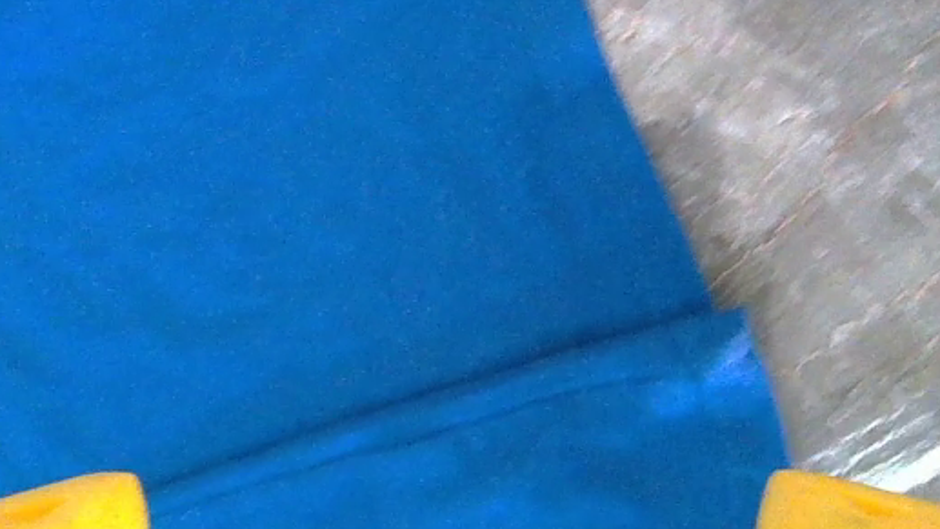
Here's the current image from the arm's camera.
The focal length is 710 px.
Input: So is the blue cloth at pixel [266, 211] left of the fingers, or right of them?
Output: Left.
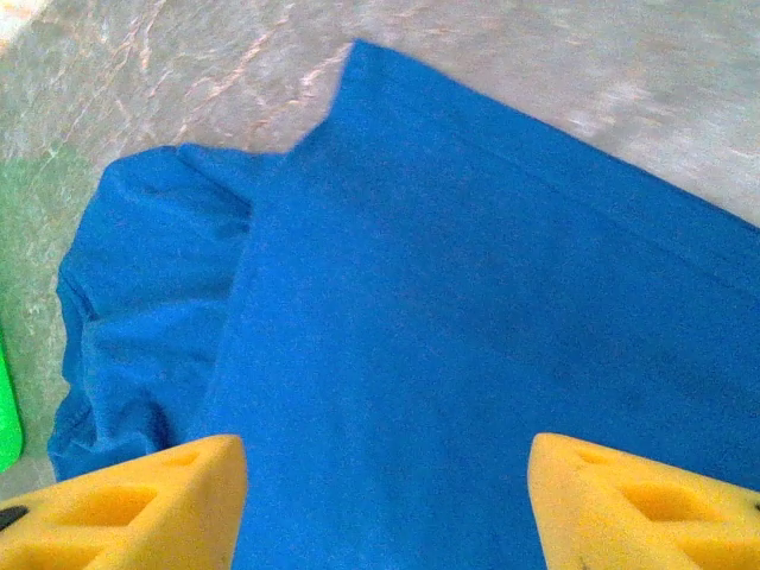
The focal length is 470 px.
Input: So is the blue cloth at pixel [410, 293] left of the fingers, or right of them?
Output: Right.
